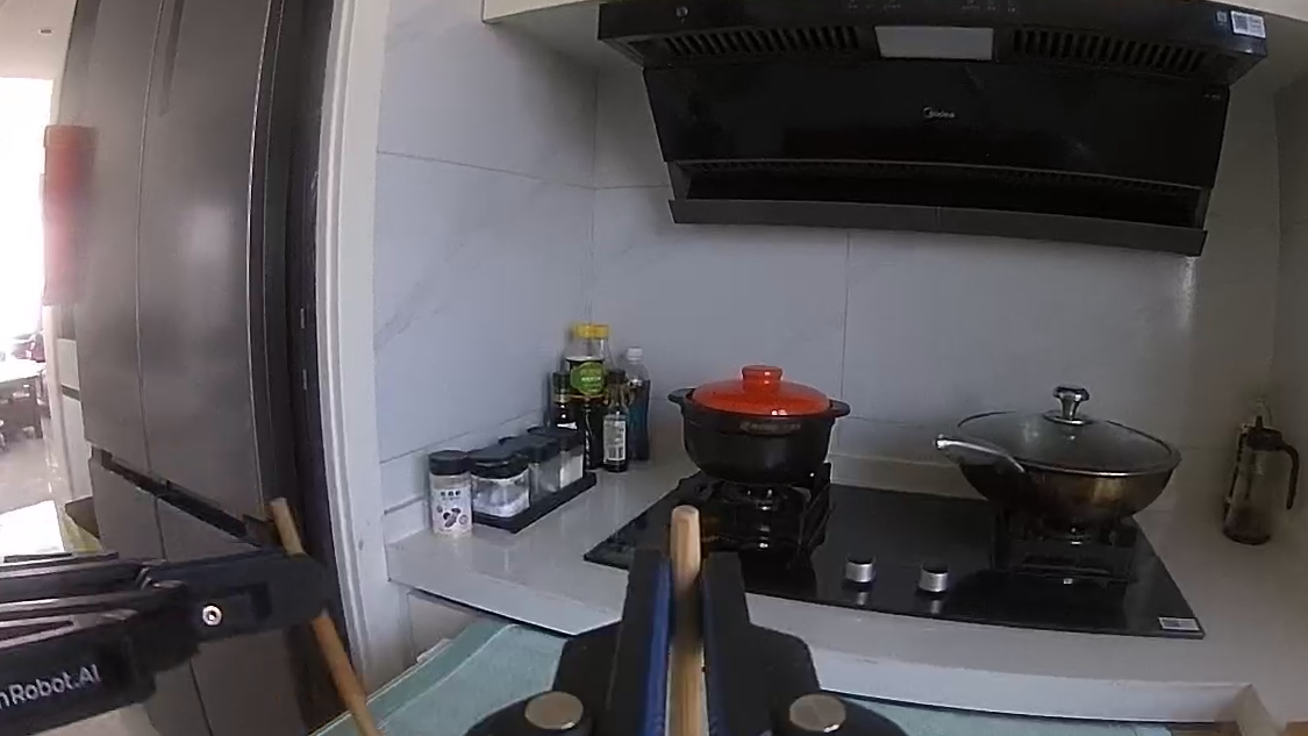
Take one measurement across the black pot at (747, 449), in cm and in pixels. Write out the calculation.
Real span: about 19.8 cm
Opposite edges: (684, 433), (829, 445)
Span in the image = sqrt((829 - 684)^2 + (445 - 433)^2) = 145 px
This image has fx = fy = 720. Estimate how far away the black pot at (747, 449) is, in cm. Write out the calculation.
Distance from the camera = focal length * real span / span in the image = 720 * 19.8 / 145 = 98.3 cm
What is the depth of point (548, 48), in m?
1.11
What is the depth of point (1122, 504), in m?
0.73
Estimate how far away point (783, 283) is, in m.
1.23
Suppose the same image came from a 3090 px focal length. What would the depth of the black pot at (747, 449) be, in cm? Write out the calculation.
Distance from the camera = focal length * real span / span in the image = 3090 * 19.8 / 145 = 421.9 cm
